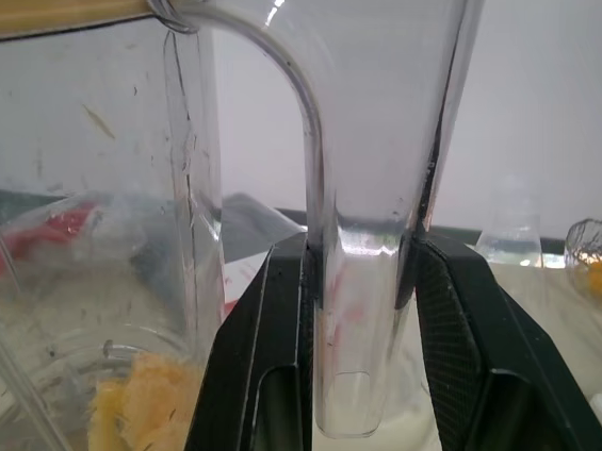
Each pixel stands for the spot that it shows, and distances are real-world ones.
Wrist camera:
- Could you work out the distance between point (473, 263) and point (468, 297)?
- around 1.0 centimetres
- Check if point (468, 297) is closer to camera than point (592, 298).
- yep
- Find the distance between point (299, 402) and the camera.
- around 6.2 centimetres
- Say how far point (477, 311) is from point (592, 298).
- around 50.2 centimetres
